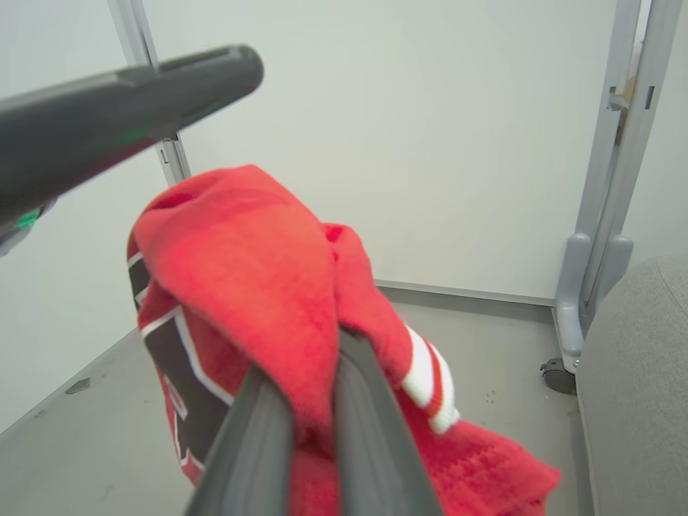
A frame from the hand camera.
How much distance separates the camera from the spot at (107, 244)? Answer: ~75.2 centimeters
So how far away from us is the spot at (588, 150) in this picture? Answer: ~67.2 centimeters
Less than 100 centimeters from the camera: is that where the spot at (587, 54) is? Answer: yes
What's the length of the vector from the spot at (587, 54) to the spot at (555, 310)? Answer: ~49.9 centimeters
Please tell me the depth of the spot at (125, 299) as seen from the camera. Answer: ~80.6 centimeters
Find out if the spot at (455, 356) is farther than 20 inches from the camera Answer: yes
